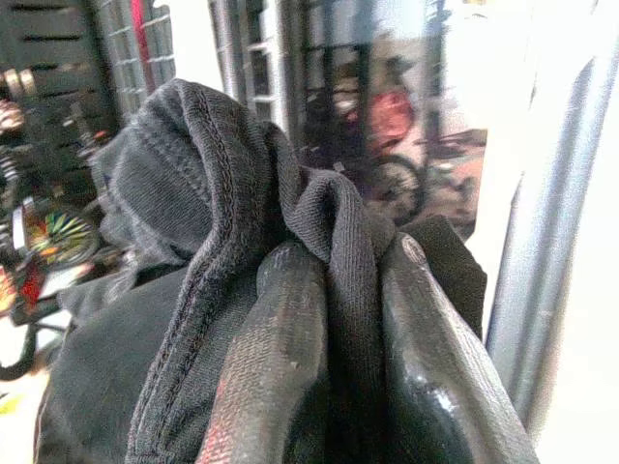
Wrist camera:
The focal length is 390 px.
**is the camera less than 2 inches away from the spot at pixel (459, 251)
Yes or no?**
No

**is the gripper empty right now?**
No, it's pinching dark fabric.

**In the actual world, the spot at pixel (174, 338) is how far from the black garment @ (192, 192) (inches)? Reply in plain English.**
Between the spot at pixel (174, 338) and the black garment @ (192, 192), the distance is 1.4 inches.

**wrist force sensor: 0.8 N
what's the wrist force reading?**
0.8 N

**Depth of the black garment @ (192, 192) from the viewer (inches)? Reply in plain English.**
The black garment @ (192, 192) lies at roughly 4.0 inches from the camera.

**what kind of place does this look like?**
It looks like a cluttered room or workspace with metal posts and racks in the background.

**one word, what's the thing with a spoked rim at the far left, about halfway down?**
Wheel

